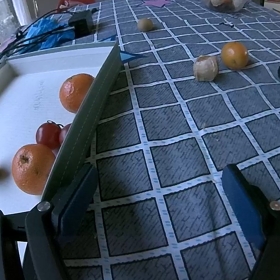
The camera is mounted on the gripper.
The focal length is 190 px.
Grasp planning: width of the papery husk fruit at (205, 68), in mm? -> ~27 mm
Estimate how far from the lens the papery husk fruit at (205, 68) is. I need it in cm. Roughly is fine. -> ~19 cm
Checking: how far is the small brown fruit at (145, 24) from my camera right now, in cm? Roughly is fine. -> ~30 cm
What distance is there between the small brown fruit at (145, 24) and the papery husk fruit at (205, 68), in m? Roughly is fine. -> ~0.17 m
